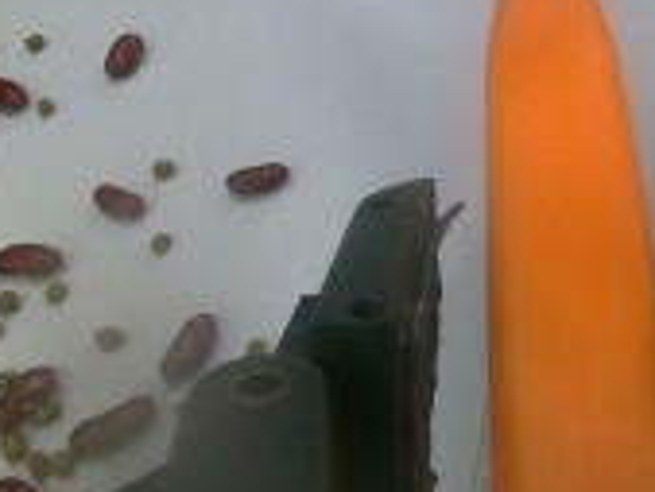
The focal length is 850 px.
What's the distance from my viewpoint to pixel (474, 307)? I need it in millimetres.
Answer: It's about 179 mm away.
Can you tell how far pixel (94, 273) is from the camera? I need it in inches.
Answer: Close to 8.2 in.
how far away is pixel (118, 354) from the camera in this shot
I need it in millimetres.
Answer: Depth: 192 mm.
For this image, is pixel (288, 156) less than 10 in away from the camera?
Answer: yep
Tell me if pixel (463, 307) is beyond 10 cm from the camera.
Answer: yep
